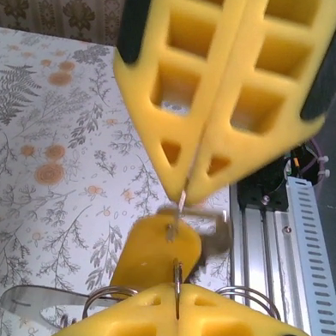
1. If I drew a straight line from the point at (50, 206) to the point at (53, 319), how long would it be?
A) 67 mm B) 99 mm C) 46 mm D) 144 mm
D
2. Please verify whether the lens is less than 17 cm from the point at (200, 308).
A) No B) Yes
B
